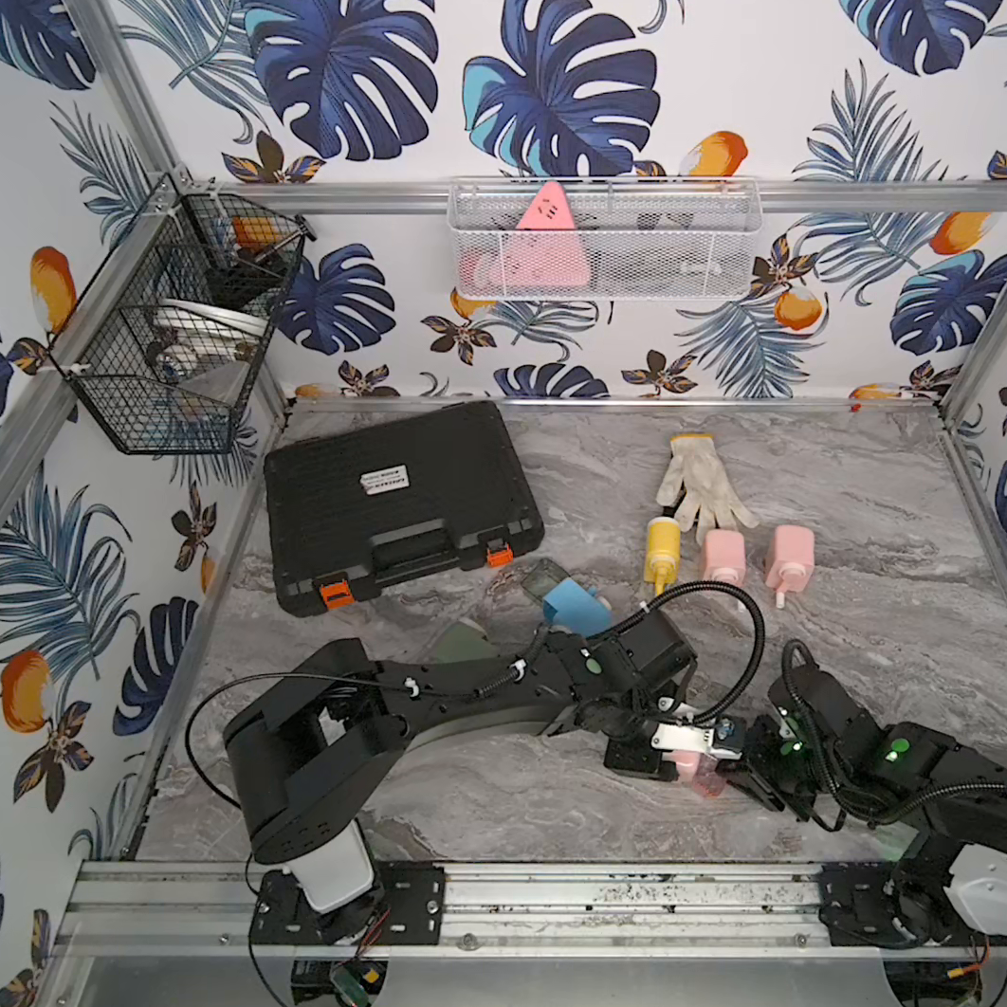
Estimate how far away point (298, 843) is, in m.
0.460
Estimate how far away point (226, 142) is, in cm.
90.9
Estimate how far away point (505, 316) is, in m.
1.149
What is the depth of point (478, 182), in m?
0.943
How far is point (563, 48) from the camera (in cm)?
82.0
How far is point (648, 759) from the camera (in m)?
0.726
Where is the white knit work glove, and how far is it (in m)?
(699, 477), 1.105 m
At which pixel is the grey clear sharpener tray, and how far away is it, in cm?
(541, 575), 102.1 cm
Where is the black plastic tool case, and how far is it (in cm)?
(355, 511), 102.1 cm
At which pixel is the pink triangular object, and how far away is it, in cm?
(545, 250), 92.2 cm
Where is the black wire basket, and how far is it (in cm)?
(162, 351), 85.0 cm
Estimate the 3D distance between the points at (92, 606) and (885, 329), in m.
1.186
